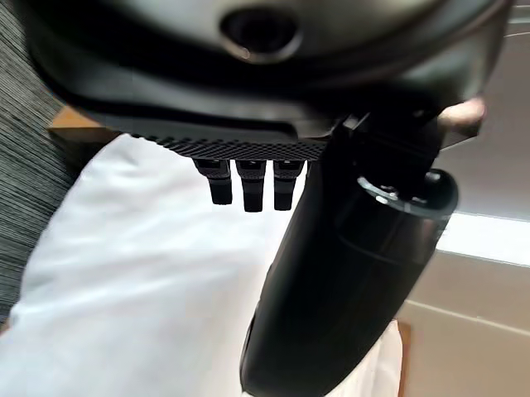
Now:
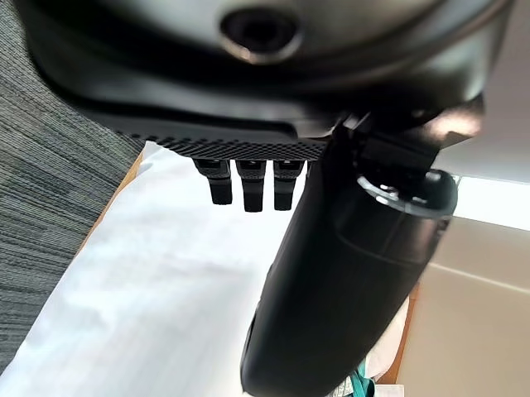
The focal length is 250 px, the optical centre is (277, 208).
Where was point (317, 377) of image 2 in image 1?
on the gripper
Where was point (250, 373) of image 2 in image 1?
on the gripper
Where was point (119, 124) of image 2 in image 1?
on the gripper
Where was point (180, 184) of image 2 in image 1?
[42, 336]
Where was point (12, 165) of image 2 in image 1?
out of view
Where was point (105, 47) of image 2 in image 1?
on the gripper
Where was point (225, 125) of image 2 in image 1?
on the gripper
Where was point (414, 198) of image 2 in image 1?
on the gripper
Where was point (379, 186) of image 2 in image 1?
on the gripper
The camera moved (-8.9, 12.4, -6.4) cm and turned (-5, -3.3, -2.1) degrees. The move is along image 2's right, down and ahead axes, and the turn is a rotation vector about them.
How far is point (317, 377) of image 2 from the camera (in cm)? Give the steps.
In image 1: it moves with the camera, so can't triangulate
Estimated depth ≈ 7.6 cm
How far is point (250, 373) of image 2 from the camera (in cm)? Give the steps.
In image 1: it moves with the camera, so can't triangulate
Estimated depth ≈ 8.3 cm
